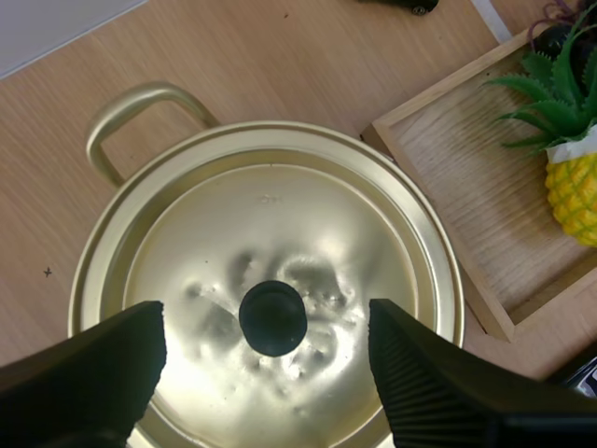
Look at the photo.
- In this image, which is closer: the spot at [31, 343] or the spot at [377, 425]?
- the spot at [377, 425]
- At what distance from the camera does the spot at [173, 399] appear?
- approximately 0.158 m
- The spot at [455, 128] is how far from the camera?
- approximately 0.245 m
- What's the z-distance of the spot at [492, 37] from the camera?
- approximately 0.261 m
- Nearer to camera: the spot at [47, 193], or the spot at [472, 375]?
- the spot at [472, 375]
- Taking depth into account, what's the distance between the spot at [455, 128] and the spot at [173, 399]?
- approximately 0.230 m
